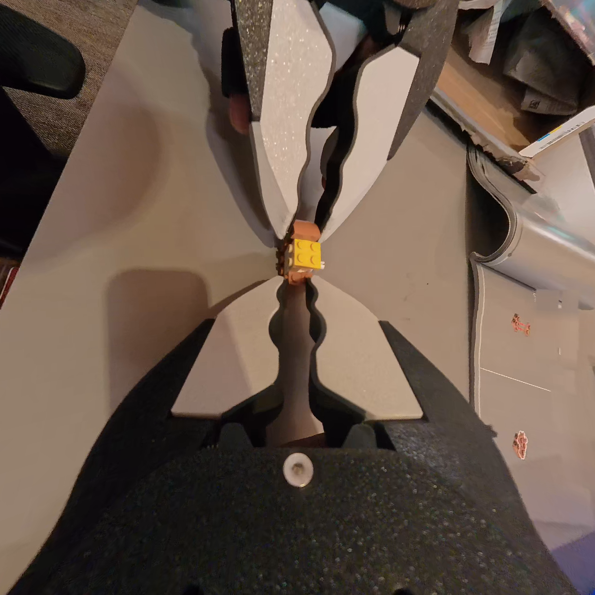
the point at (x=72, y=131) distance from lens - 92.0 centimetres
3D distance between the yellow brick @ (x=307, y=254) and the point at (x=565, y=192) - 40.2 centimetres
the yellow brick @ (x=307, y=254) z distance from camera - 13.6 centimetres
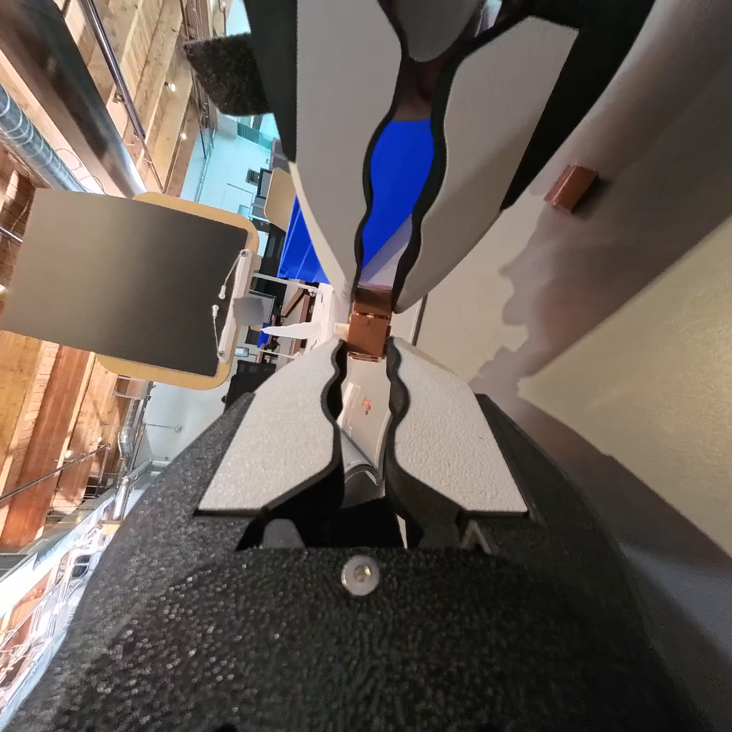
the brown block @ (x=366, y=334) distance from lens - 12.8 centimetres
3D distance between the small white peg @ (x=341, y=327) and the brown block @ (x=366, y=334) - 1.5 centimetres
the pale table @ (x=633, y=356) z distance from camera - 10.6 centimetres
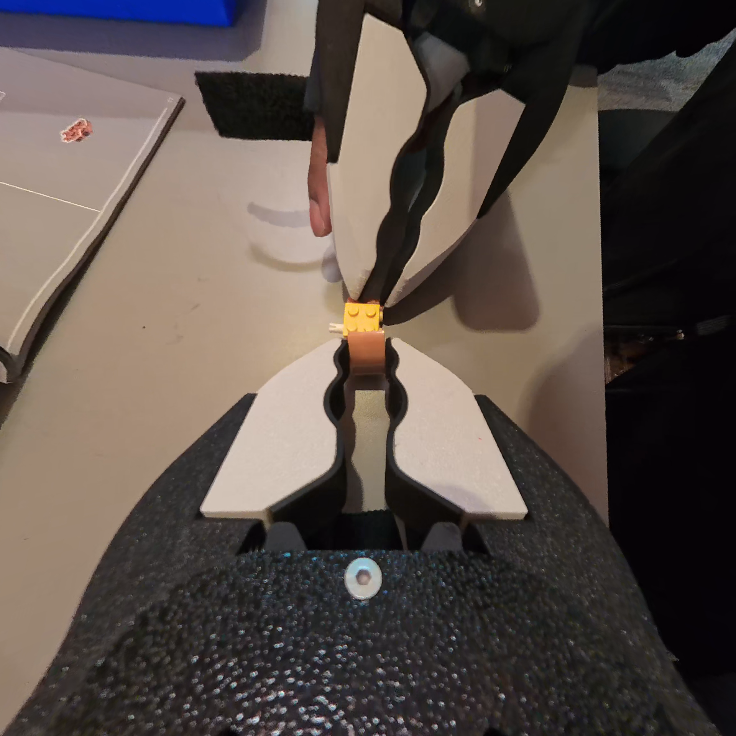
the yellow studded brick @ (x=361, y=316) distance from lens - 14.0 centimetres
3D distance between the grey booklet @ (x=59, y=179) and the grey table @ (x=159, y=358) - 12.9 centimetres
the point at (x=580, y=125) z distance from camera - 20.8 centimetres
